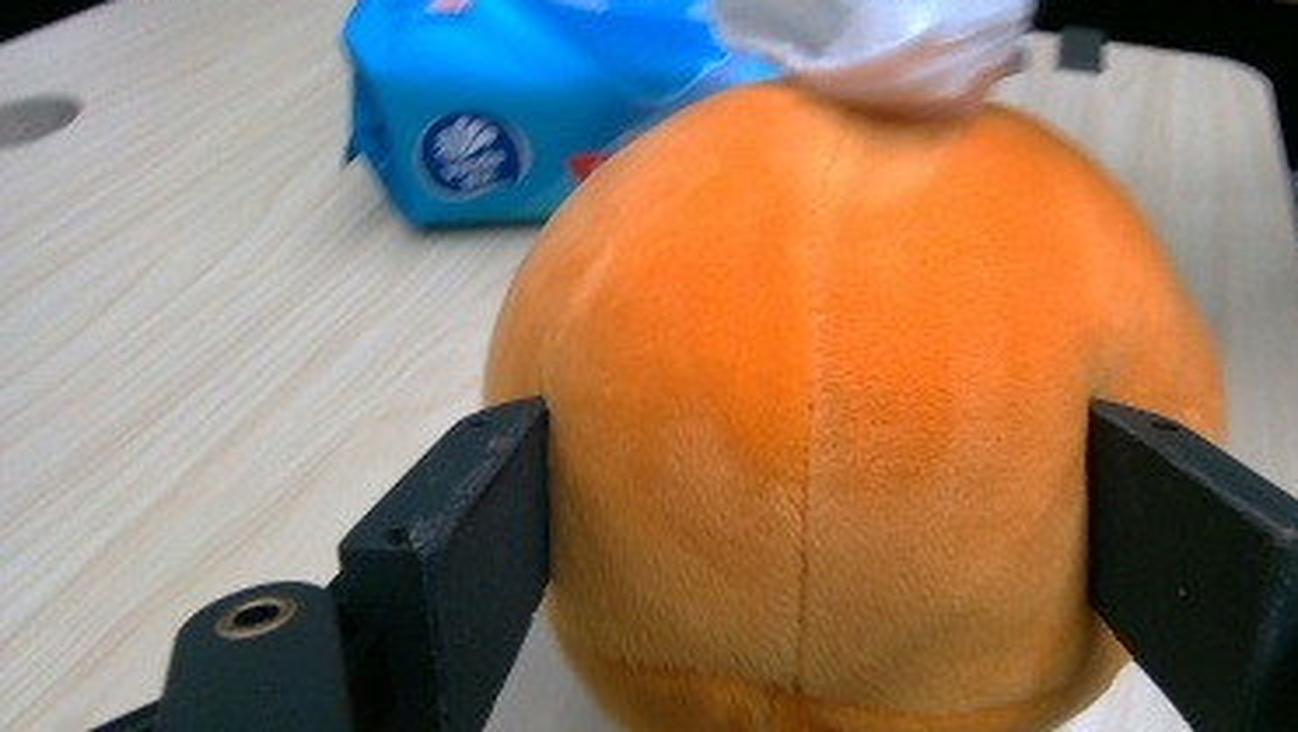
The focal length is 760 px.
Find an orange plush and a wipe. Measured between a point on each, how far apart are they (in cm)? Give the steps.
Orange plush: pixel (837, 299), depth ≈ 7.7 cm
Wipe: pixel (897, 50), depth ≈ 8.9 cm
Difference across the image ≈ 3.2 cm
Depth difference = 8.9 − 7.7 = 1.2 cm
Total distance = √(difference across the image² + depth difference²) = √(3.2² + 1.2²) = 3.4 cm
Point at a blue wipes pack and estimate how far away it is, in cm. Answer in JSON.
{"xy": [523, 71], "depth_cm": 23.2}
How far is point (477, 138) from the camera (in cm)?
24.1
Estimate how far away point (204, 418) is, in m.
0.213
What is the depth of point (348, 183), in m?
0.294
